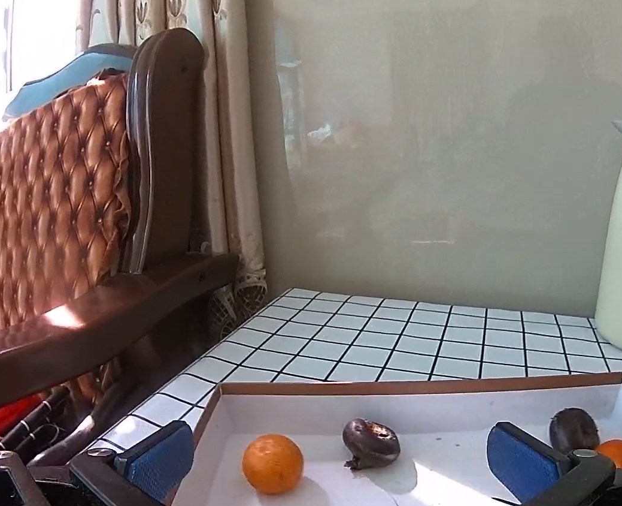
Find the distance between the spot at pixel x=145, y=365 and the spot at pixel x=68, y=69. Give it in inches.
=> 20.9
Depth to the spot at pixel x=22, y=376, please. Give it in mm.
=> 311
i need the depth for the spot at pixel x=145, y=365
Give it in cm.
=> 52.0
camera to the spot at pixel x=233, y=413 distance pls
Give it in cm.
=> 31.7
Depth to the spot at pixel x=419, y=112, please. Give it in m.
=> 0.571
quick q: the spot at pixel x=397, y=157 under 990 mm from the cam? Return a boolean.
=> True
